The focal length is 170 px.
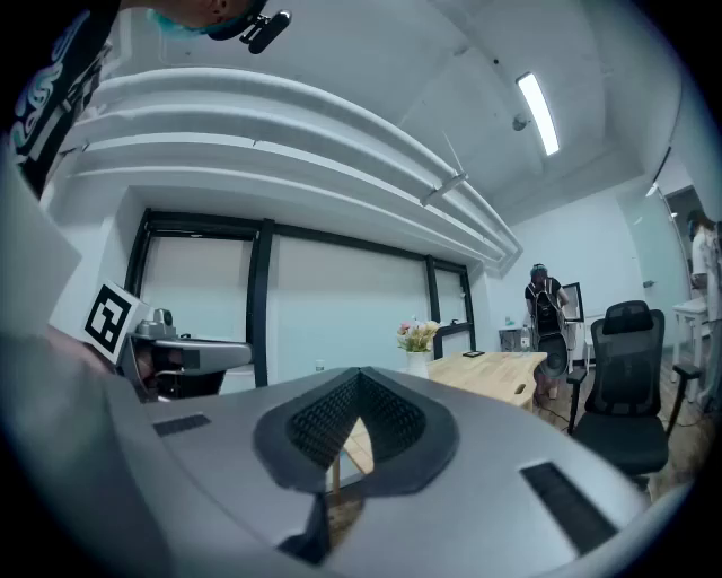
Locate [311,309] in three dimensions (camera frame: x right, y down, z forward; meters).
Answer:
(-0.369, 0.185, 1.229)

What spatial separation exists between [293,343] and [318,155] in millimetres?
1210

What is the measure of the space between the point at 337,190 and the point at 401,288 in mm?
1096

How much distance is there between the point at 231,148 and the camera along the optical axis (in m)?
0.665

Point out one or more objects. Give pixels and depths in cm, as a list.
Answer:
- flowers (417,335): 58.3 cm

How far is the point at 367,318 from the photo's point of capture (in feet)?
4.751

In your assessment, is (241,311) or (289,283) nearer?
(241,311)

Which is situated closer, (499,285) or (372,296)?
(372,296)

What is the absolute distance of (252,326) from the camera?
0.919 metres

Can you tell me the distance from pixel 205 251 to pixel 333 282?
0.950 meters

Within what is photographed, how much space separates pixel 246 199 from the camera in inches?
33.24

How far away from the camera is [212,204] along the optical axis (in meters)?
0.817

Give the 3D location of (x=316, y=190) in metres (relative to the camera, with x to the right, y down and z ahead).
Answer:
(-0.304, -0.638, 1.041)

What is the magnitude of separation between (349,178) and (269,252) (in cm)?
74.7

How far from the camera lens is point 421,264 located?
1.969 meters

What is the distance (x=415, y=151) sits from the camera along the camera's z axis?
823 mm

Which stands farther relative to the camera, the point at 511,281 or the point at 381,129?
the point at 511,281

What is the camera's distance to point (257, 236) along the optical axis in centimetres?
104.1
